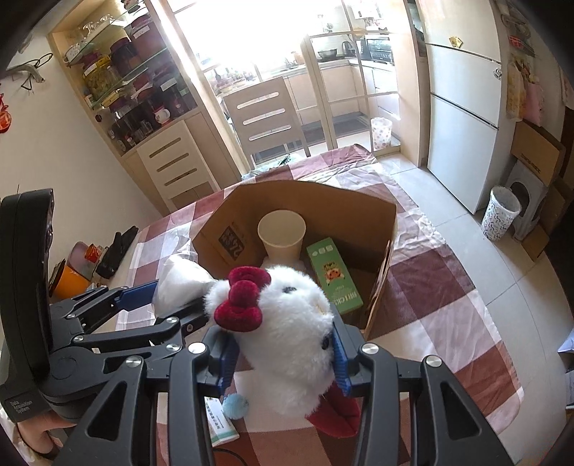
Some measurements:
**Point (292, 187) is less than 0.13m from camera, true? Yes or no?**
no

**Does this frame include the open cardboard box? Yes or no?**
yes

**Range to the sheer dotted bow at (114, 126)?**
I can't answer that: there isn't a sheer dotted bow in the photo.

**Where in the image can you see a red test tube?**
I can't spot any red test tube.

